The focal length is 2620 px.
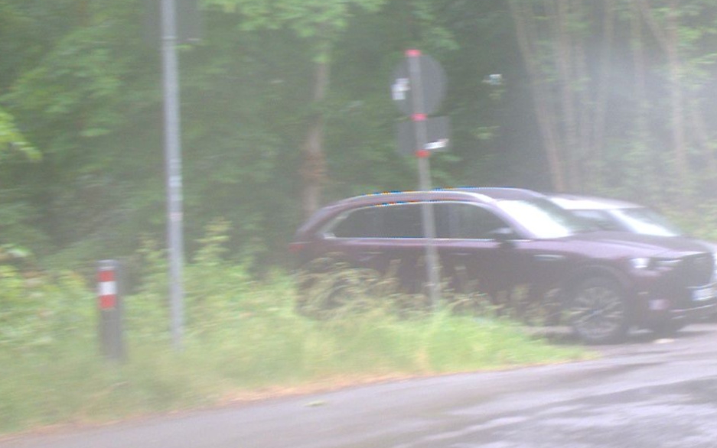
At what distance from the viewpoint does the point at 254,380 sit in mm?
19107

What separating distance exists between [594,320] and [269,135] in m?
15.1

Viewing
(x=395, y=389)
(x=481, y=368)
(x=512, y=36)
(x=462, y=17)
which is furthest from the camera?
(x=512, y=36)

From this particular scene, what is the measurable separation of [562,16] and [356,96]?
5943 millimetres

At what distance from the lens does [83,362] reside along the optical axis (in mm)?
19758

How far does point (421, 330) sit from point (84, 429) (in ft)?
17.9

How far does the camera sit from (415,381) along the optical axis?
802 inches

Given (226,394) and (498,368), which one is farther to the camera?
(498,368)

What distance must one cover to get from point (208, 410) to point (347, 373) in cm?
250

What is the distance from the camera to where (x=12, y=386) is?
16708 mm

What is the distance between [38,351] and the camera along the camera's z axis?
58.9 ft

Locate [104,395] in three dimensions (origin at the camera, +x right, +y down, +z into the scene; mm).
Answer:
(-1651, 1113, 17098)

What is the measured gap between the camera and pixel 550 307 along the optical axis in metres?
24.2

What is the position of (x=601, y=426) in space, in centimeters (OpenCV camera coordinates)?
(145, 120, 1567)

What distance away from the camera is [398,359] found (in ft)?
68.1

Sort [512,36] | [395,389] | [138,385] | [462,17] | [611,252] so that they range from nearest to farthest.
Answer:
[138,385]
[395,389]
[611,252]
[462,17]
[512,36]

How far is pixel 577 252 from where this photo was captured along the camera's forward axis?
28.5 meters

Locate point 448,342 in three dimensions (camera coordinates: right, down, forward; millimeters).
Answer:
(740, 974, 21653)

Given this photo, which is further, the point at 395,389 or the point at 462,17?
the point at 462,17

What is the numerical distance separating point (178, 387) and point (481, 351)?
16.4ft

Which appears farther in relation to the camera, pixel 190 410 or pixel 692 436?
pixel 190 410

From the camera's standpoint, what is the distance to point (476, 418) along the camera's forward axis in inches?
639

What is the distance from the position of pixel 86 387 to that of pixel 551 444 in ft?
12.8
